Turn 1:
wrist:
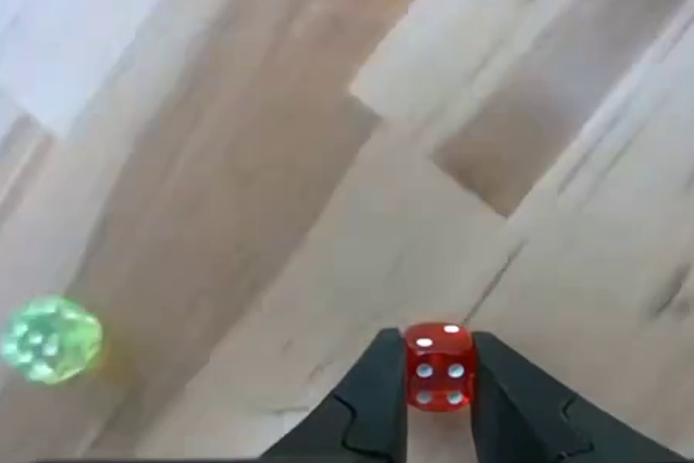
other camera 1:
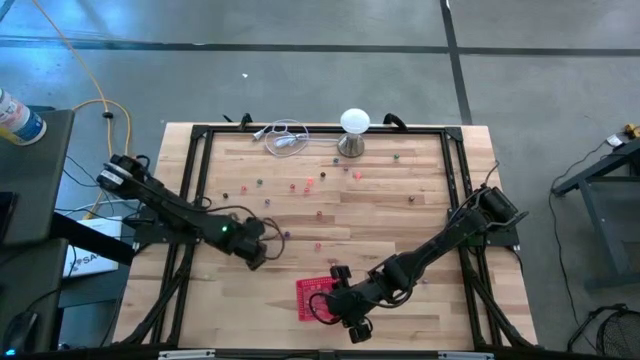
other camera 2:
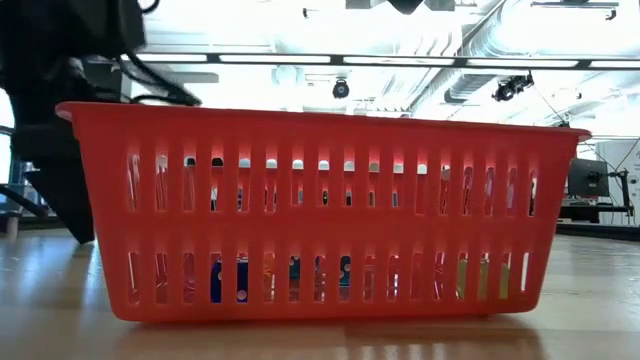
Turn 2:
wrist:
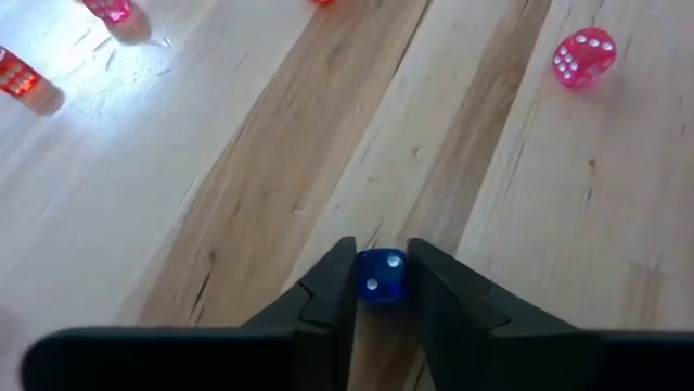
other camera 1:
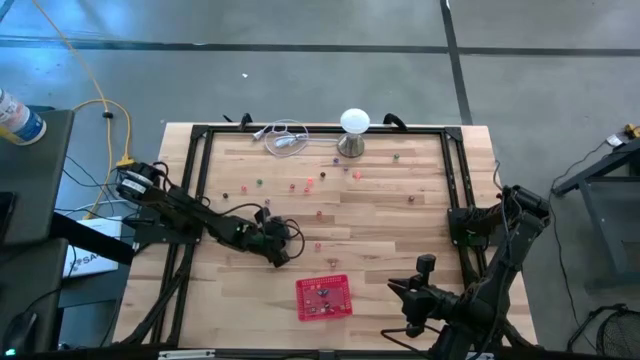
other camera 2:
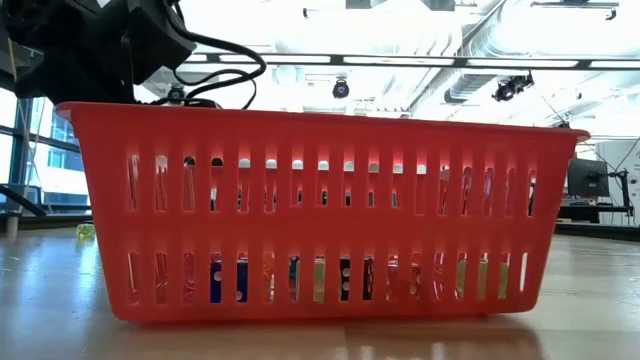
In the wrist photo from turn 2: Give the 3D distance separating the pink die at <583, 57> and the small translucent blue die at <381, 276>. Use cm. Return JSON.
{"value_cm": 9}
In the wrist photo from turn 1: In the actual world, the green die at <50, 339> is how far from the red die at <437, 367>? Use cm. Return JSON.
{"value_cm": 9}
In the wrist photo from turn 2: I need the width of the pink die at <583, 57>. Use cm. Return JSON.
{"value_cm": 2}
